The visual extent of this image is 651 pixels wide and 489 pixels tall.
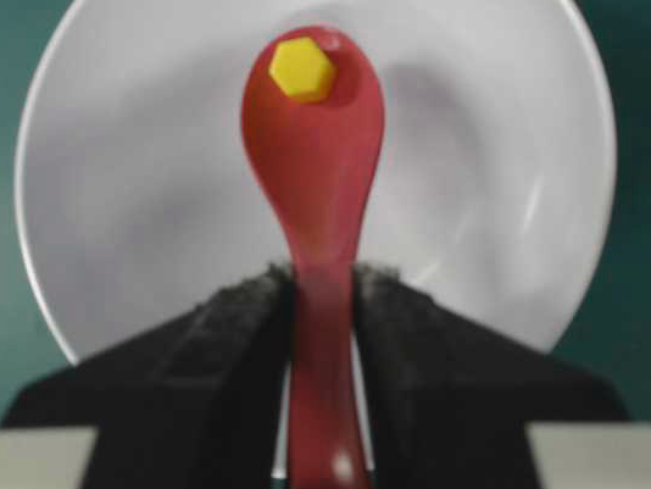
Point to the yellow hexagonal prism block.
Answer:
(302, 68)

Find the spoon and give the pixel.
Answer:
[316, 183]

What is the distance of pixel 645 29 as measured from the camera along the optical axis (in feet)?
0.80

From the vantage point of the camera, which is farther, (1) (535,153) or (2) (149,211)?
(2) (149,211)

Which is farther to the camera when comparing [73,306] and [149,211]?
[149,211]

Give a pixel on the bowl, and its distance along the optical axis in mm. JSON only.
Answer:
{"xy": [498, 170], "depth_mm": 226}

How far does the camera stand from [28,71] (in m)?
0.29

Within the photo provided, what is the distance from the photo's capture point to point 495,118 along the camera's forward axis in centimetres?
22.6

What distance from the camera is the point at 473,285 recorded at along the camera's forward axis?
0.23 meters

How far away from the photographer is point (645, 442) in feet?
0.25

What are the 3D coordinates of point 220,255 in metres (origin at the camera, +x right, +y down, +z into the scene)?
(-0.033, 0.003, 0.248)

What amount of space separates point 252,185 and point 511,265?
8.6 centimetres

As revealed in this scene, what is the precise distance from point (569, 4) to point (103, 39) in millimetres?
125

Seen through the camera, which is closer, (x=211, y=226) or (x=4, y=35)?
(x=211, y=226)

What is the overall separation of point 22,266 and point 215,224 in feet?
0.27

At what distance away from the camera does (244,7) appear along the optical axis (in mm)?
236

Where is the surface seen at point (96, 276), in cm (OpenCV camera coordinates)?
(-6.3, 0.9, 21.9)

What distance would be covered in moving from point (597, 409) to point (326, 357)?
81mm

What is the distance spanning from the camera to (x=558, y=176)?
0.658 feet

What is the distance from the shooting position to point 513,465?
0.249 ft
